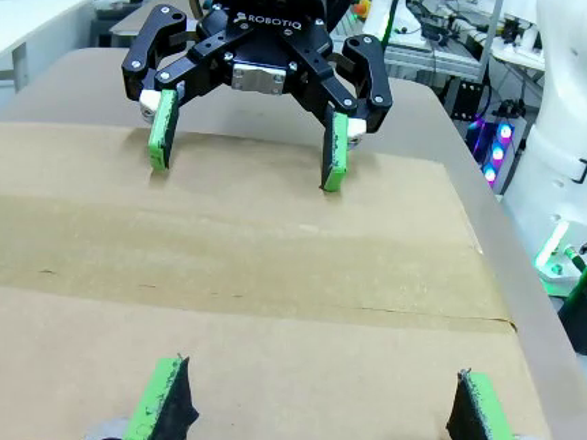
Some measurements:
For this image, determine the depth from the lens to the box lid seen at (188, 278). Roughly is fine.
186 mm

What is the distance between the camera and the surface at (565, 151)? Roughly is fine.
553 mm

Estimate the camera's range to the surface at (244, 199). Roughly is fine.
242 mm

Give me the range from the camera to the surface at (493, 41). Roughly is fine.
1558 mm

